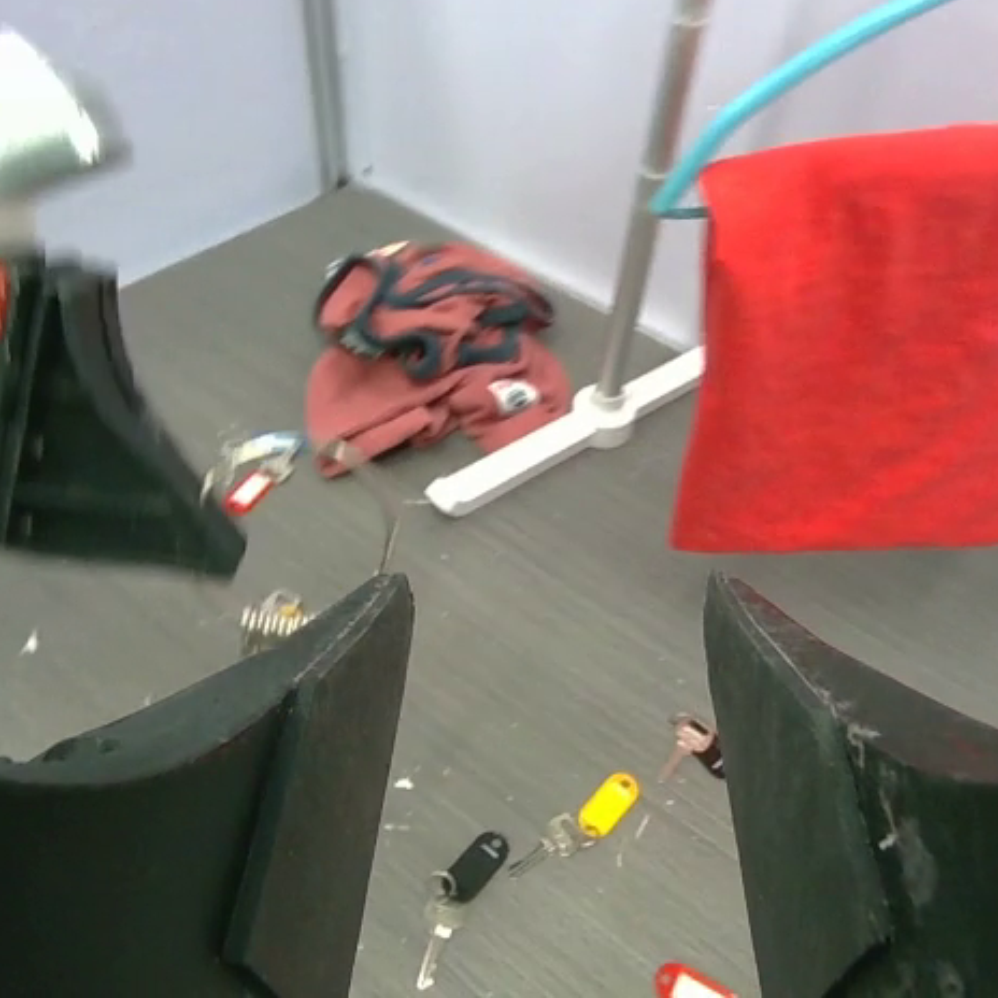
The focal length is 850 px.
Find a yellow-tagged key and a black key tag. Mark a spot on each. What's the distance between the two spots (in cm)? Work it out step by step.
Yellow-tagged key: pixel (614, 799), depth ≈ 54.0 cm
Black key tag: pixel (476, 867), depth ≈ 50.2 cm
Gap across the image ≈ 8.9 cm
Depth gap = 54.0 − 50.2 = 3.8 cm
Distance = √(gap across the image² + depth gap²) = √(8.9² + 3.8²) = 9.7 cm
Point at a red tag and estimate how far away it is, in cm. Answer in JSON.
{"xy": [257, 487], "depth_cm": 68.8}
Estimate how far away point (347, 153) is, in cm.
105.1
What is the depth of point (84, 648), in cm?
57.8
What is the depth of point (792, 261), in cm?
37.2
